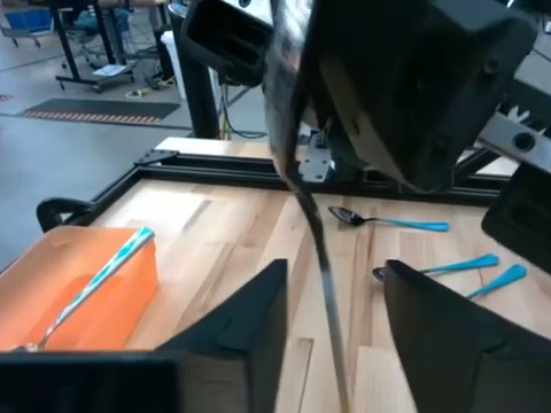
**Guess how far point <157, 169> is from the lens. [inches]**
26.3

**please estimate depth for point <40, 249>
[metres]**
0.430

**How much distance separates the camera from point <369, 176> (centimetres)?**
60.2

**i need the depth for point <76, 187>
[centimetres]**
248.2

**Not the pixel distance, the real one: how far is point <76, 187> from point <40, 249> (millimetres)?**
2295

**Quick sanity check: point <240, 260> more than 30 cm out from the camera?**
Yep

